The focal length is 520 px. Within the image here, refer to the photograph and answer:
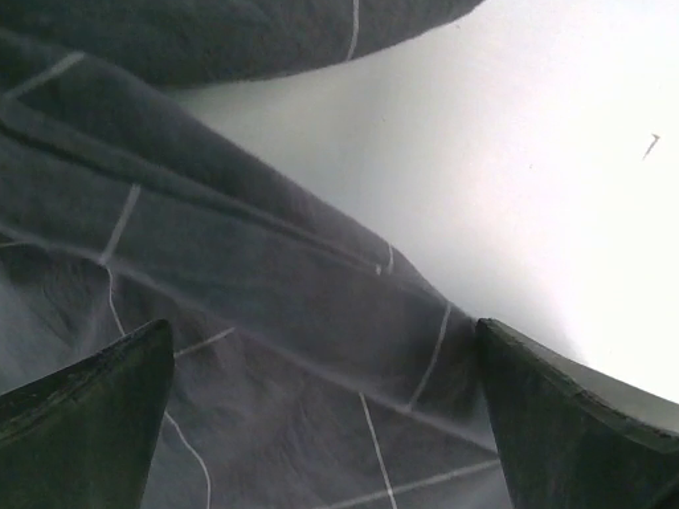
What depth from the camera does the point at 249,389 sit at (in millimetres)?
236

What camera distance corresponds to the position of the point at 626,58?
0.186 m

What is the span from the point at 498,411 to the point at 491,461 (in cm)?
8.4

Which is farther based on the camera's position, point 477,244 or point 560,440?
point 477,244

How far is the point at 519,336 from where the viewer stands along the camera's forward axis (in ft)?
0.431

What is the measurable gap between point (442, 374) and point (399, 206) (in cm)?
9.3

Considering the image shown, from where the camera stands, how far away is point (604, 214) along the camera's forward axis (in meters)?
0.197

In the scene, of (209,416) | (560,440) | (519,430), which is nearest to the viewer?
(560,440)

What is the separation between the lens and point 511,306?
8.30 inches

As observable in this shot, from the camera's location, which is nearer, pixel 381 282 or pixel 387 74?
pixel 381 282

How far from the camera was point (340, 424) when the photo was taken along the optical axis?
0.213 metres

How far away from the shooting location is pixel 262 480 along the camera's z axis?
0.227 meters

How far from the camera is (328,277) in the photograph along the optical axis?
125 millimetres

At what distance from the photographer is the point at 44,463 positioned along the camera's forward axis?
80 millimetres

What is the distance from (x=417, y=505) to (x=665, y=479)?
15.5cm

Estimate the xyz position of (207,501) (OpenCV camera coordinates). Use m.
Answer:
(-0.064, 0.120, 0.243)

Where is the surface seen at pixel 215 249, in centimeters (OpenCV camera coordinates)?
(-2.7, -0.1, 11.1)

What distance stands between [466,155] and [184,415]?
0.176m

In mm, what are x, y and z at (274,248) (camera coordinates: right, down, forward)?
(-15, -1, 117)

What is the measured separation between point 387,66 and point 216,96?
0.075 m

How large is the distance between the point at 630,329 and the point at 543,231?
51 millimetres

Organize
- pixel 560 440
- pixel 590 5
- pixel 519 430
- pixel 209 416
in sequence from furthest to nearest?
pixel 209 416 > pixel 590 5 > pixel 519 430 > pixel 560 440

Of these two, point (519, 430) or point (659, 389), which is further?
point (659, 389)
